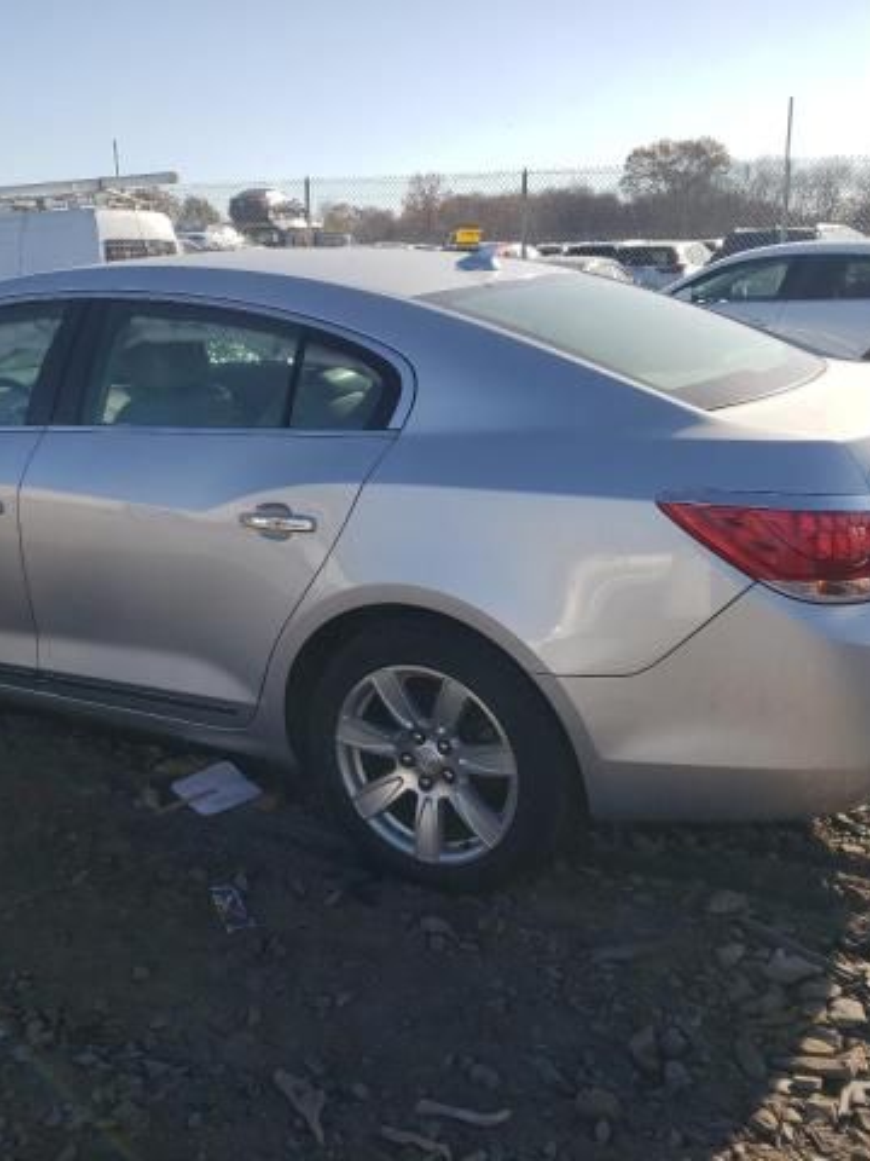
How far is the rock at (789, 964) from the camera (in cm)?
277.3
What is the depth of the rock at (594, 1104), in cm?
237.7
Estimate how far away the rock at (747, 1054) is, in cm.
250.2
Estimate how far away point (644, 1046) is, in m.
2.528
